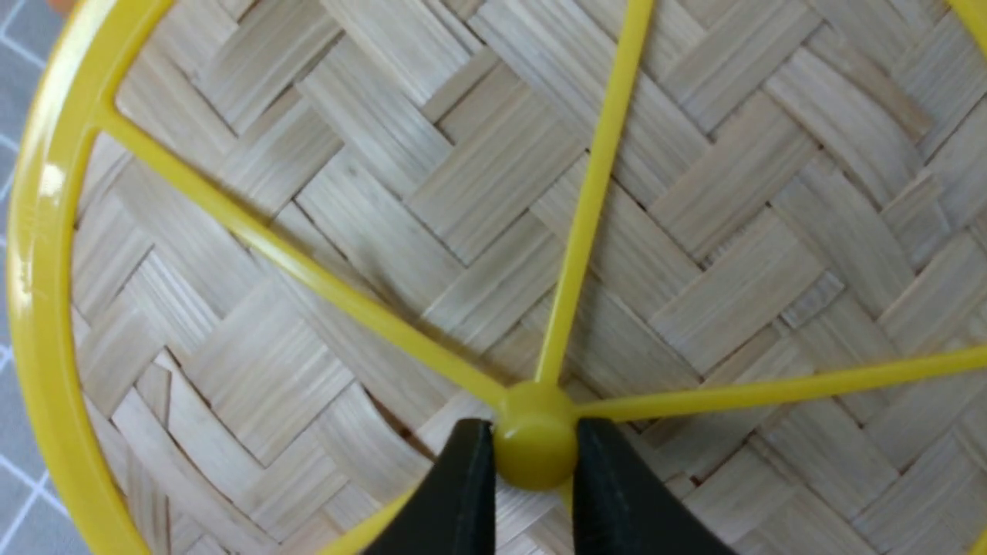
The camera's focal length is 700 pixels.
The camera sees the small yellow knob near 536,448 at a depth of 107 mm.
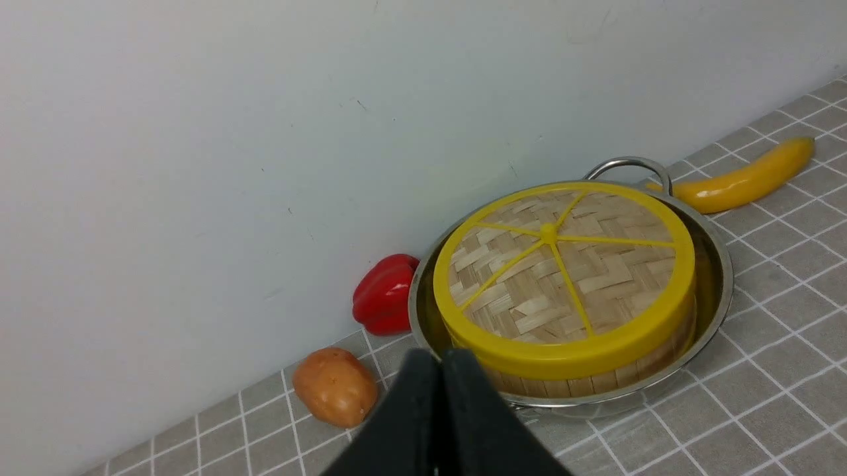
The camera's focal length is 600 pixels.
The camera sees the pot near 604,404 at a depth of 432 mm.
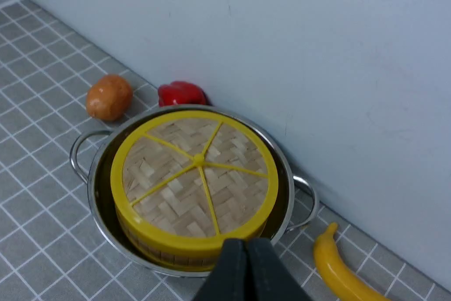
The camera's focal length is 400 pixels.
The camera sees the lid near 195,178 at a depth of 514 mm.
